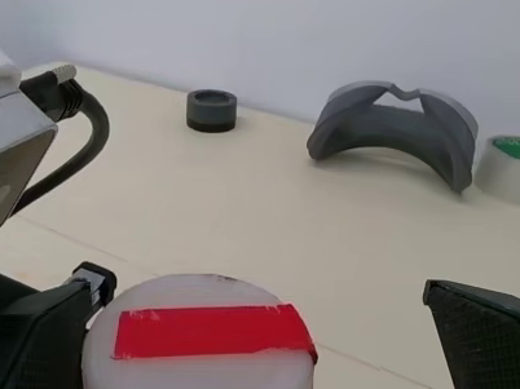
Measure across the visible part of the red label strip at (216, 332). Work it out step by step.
Physical size ≈ 3.5 cm
Edge pixels: (118, 331), (308, 333)
Size in pixels = sqrt((308 - 118)^2 + (333 - 331)^2) = 190 px
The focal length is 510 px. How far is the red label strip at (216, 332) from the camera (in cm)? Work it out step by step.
Distance = focal length * physical size / size in pixels = 510 * 3.5 / 190 = 9.4 cm
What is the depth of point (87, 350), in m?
0.091
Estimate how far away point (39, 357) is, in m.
0.071
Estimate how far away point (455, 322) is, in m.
0.091
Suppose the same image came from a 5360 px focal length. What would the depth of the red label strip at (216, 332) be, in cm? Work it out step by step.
Distance = focal length * physical size / size in pixels = 5360 * 3.5 / 190 = 98.7 cm
